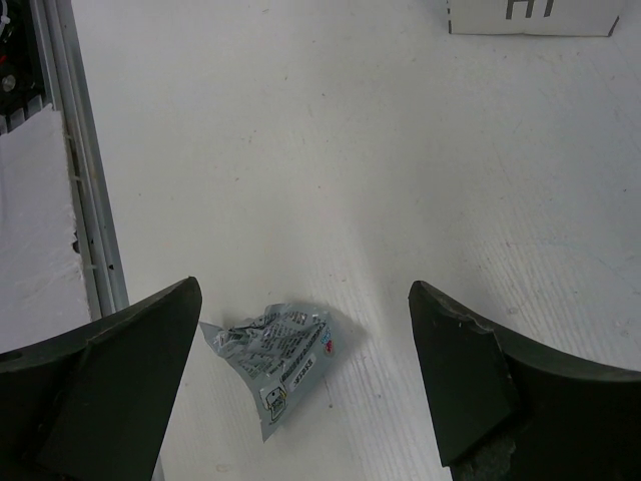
Operator: does the tool need to go right to center on the silver-grey snack
Write 1 for yes and 0 for no.
Robot: 0
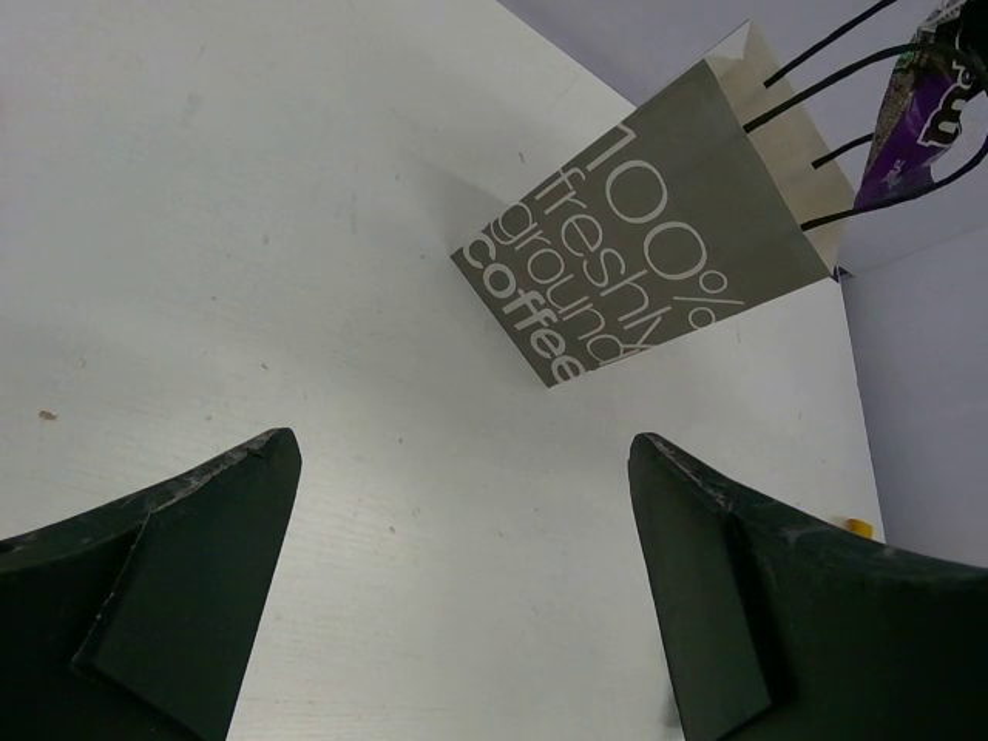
Operator: does the tool need to go right to center on the purple snack
Write 1 for yes and 0 for no.
Robot: 1
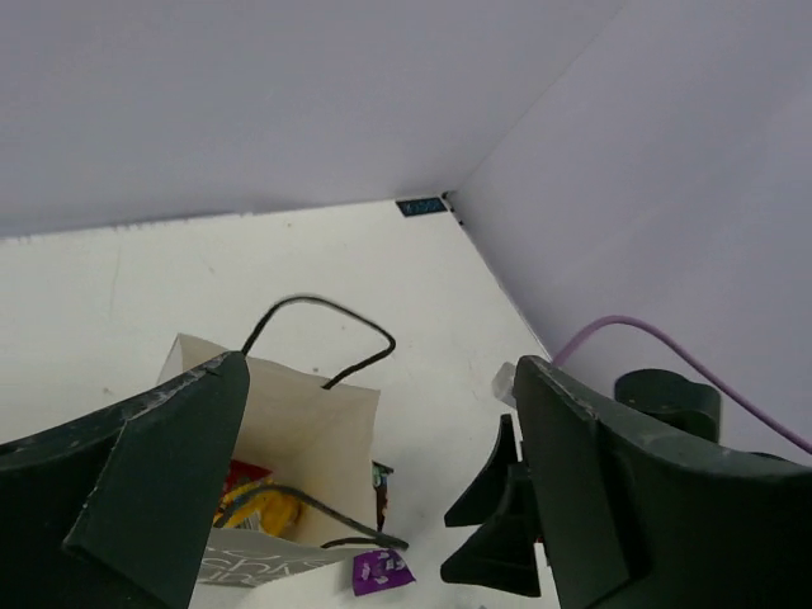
Operator: does the tool need to go right to center on the bag at (x=306, y=430)
Write 1 for yes and 0 for no.
Robot: 0
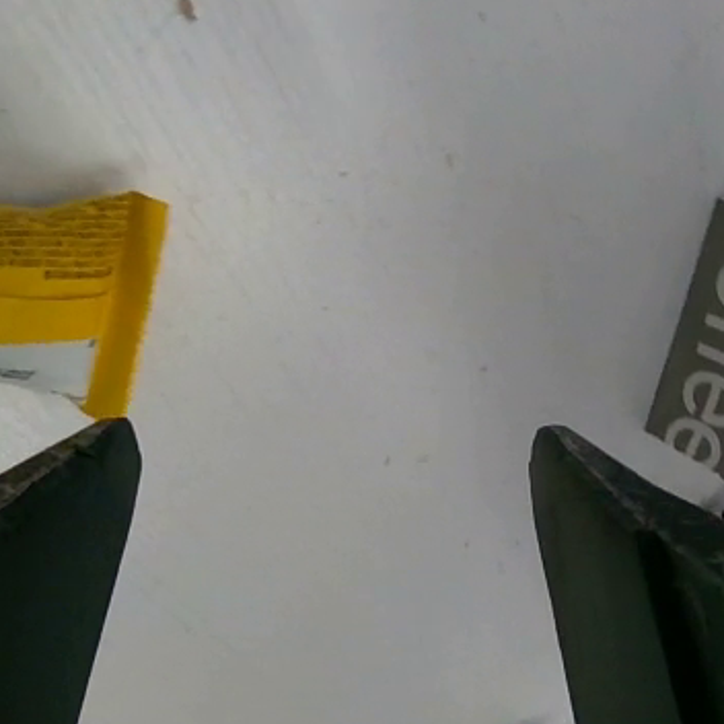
Operator: does the tool need to go right to center on the yellow packet
Write 1 for yes and 0 for no.
Robot: 0
